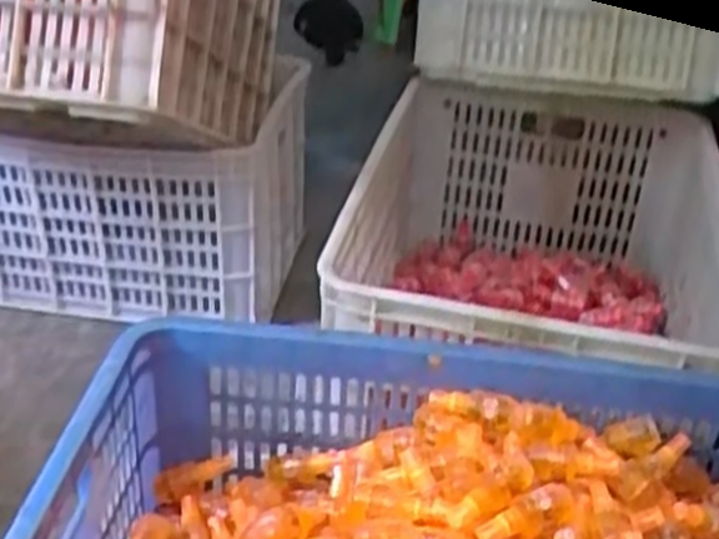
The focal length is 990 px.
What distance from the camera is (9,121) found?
1.108 meters

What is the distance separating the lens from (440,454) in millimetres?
836

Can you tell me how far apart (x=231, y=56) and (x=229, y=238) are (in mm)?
237

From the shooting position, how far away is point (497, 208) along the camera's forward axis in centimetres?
150.6

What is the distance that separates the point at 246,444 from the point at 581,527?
0.332 metres

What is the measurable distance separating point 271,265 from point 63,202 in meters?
0.299

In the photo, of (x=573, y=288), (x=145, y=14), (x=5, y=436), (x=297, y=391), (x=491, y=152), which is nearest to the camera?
(x=297, y=391)

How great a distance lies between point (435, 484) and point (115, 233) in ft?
2.197

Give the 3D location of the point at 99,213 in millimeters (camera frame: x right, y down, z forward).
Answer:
(-344, -73, 1303)

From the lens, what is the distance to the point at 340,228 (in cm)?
102.9

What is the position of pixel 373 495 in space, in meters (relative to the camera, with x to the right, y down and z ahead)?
(0.011, 0.179, 0.779)

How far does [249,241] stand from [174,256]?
0.106 m

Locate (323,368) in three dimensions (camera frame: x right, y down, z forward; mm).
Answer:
(-32, 89, 881)

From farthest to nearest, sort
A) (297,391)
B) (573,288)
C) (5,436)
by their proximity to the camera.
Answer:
1. (573,288)
2. (5,436)
3. (297,391)

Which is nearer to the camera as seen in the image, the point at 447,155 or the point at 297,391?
the point at 297,391

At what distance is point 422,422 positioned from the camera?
0.871 metres

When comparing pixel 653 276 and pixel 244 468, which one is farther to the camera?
pixel 653 276

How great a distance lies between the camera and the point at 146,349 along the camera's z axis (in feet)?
2.847

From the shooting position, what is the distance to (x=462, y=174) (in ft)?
4.915

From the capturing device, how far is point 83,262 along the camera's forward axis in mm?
1321

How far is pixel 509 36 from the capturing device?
126.8 cm

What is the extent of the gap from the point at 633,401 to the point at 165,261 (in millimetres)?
673

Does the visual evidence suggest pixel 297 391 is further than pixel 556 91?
No
